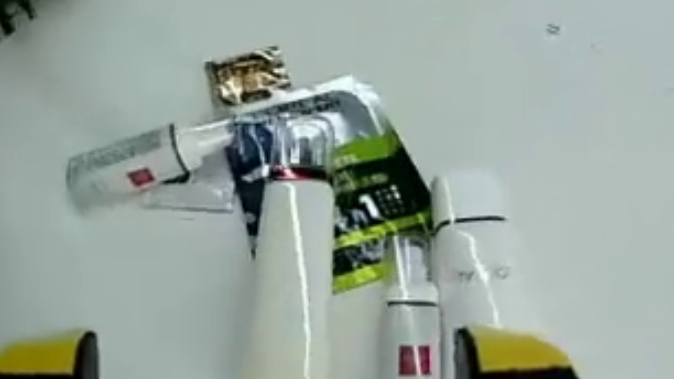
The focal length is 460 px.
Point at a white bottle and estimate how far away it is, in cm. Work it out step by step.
Position in the image: (287, 289)
Endpoints: (256, 260), (331, 265)
Size in the image = sqrt((331 - 256)**2 + (265 - 260)**2) = 75 px
Real size ~ 3.7 cm
Distance = focal length * real size / size in the image = 460 * 3.7 / 75 = 22.7 cm
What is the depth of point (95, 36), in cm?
44.9
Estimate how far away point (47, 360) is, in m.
0.080
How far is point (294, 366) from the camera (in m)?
0.186
